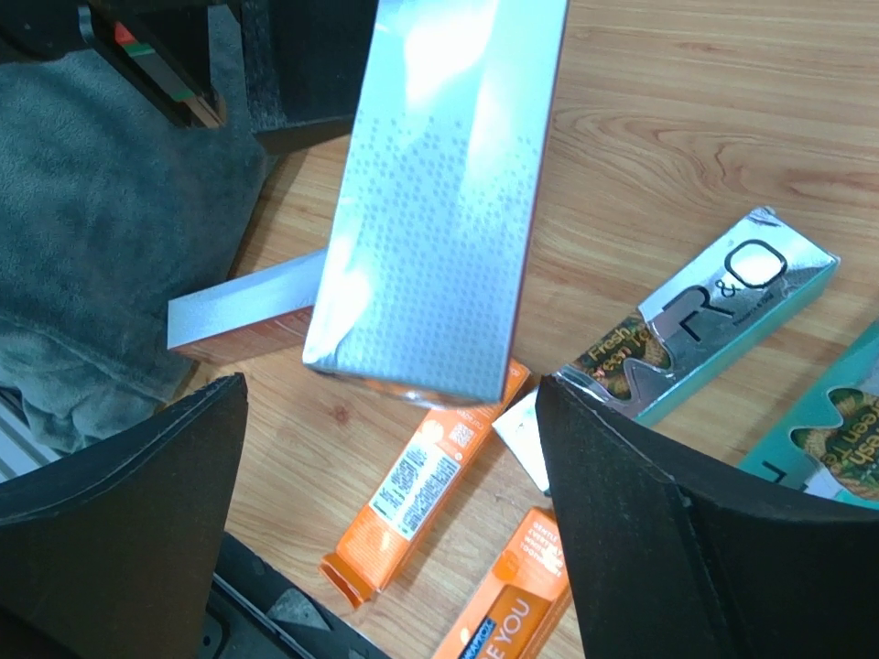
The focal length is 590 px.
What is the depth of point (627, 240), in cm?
37.3
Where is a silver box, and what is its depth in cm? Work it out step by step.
Location: (412, 323)
Edge pixels: (344, 174), (533, 210)
Apparent size = √((533 − 344)² + (210 − 174)²) = 192 px
True size ≈ 3.9 cm
Distance from the camera = focal length × true size / apparent size = 590 × 3.9 / 192 = 12.0 cm
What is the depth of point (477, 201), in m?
0.119
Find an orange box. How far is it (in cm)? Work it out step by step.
Location: (392, 523)
Edge pixels: (398, 458), (449, 494)
Apparent size = √((449 − 398)² + (494 − 458)²) = 62 px
True size ≈ 3.7 cm
Distance from the camera = focal length × true size / apparent size = 590 × 3.7 / 62 = 35.2 cm
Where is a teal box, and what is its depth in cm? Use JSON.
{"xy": [876, 442], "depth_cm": 25.0}
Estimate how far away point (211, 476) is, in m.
0.123
